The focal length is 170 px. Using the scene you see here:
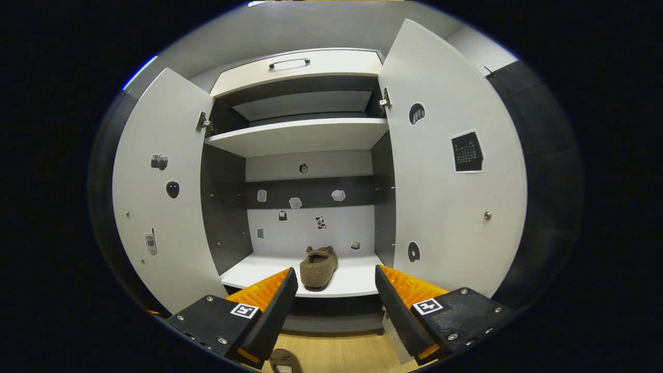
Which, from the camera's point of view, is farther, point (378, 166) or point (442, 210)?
point (378, 166)

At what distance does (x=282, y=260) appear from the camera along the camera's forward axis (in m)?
0.588

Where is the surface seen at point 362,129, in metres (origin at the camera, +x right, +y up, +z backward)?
(0.083, 0.190, -0.420)

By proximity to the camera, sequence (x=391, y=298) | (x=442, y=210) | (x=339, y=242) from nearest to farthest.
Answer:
1. (x=391, y=298)
2. (x=442, y=210)
3. (x=339, y=242)

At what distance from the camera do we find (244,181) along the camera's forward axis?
66.0cm

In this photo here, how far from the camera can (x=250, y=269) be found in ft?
1.576

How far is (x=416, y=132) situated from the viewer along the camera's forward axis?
223mm

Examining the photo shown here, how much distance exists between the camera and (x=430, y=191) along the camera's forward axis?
201 millimetres

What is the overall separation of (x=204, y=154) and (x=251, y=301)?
0.483 m

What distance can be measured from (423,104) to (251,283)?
0.614 metres

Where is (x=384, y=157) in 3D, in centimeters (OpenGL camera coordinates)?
(15.4, 11.1, -46.3)

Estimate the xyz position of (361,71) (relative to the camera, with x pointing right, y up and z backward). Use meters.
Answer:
(0.081, 0.376, -0.347)

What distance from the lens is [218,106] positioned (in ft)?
1.297

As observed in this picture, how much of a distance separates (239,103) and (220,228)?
0.491 metres

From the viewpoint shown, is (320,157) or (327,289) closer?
(327,289)

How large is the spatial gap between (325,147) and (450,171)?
51.6 centimetres

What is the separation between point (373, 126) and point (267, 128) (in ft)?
0.895

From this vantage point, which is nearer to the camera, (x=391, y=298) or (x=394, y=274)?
(x=391, y=298)

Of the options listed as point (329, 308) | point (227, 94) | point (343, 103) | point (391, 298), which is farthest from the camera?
point (343, 103)

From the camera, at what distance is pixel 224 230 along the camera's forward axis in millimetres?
474

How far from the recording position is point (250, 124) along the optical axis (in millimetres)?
658

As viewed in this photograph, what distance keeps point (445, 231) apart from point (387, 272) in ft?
0.320

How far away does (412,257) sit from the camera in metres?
0.246
